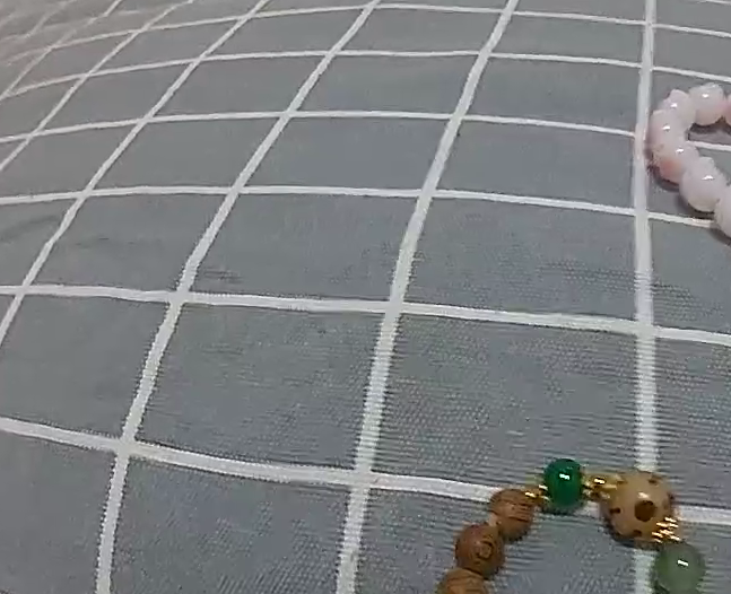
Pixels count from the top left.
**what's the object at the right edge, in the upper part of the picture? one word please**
bracelet

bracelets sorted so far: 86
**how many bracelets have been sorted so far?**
86 bracelets

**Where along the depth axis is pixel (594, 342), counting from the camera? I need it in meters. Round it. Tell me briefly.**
Around 0.13 meters.

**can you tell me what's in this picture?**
two beaded bracelets, both partly out of frame, are lying on a grey cloth with a white grid pattern.

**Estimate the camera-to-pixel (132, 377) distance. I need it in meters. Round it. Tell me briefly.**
Close to 0.14 meters.

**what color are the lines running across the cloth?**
the lines on the cloth are white.

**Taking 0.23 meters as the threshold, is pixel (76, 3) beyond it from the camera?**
yes

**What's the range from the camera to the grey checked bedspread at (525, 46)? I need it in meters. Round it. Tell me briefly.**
I'd estimate 0.21 meters.

